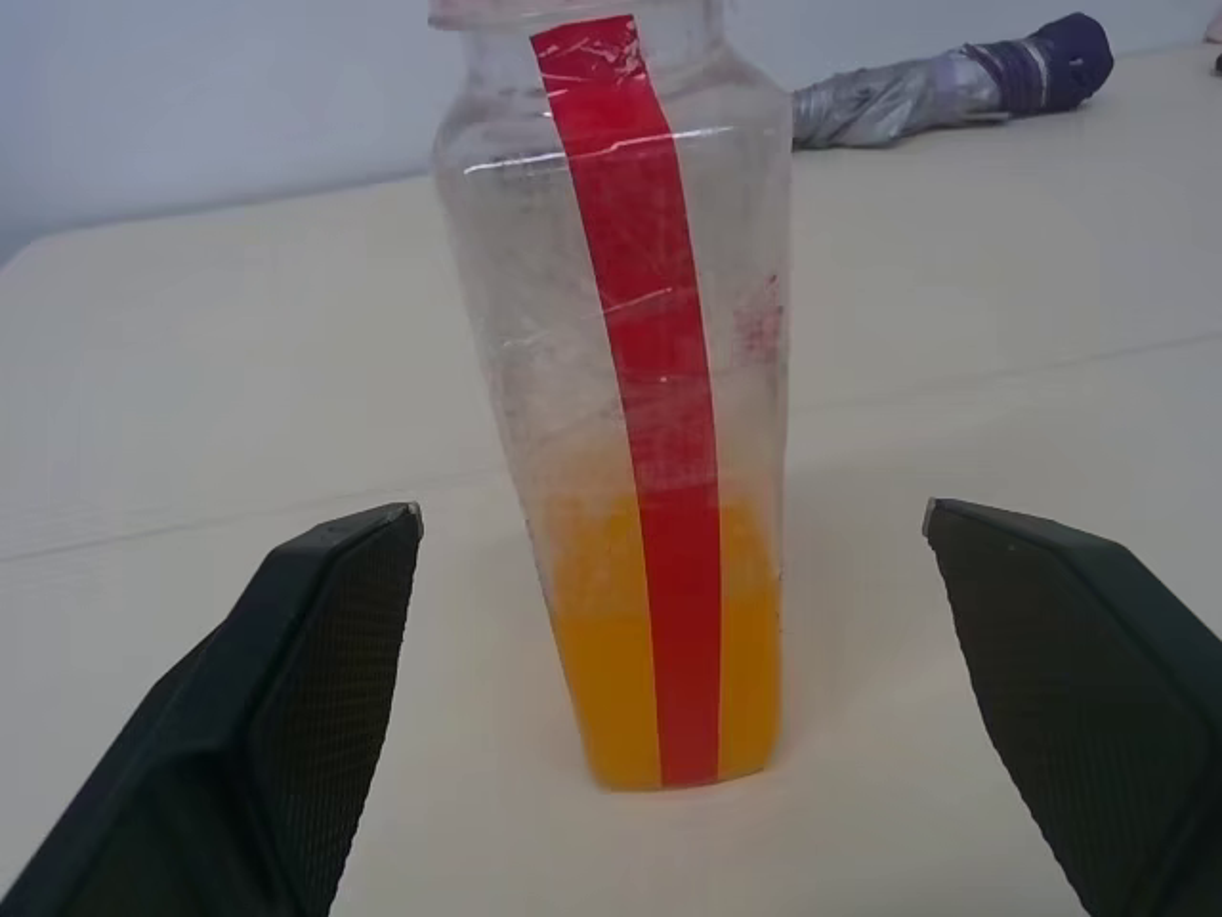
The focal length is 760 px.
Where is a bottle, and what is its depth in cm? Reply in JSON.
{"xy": [613, 148], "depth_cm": 8.9}
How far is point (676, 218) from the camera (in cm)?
9.3
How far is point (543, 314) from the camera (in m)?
0.100
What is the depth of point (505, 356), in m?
0.104
